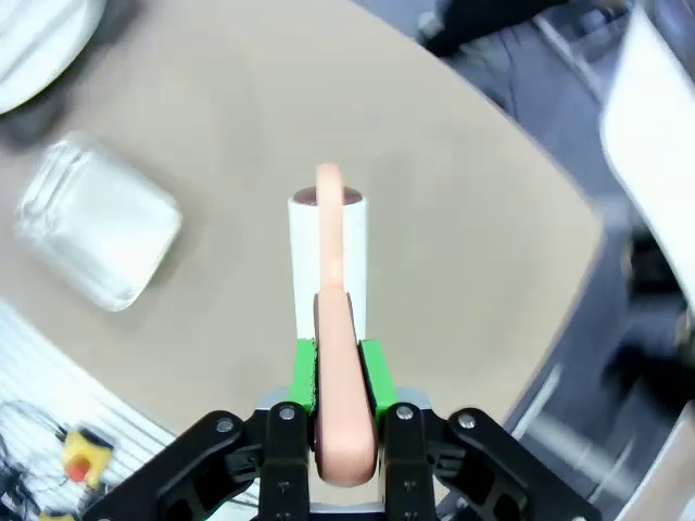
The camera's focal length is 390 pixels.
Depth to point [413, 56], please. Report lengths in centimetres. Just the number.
46.6
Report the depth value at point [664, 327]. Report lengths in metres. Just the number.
1.717
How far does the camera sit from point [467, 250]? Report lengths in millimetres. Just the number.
494
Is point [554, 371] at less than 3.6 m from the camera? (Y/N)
Y
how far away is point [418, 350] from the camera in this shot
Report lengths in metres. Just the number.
0.487
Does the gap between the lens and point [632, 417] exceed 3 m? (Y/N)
N
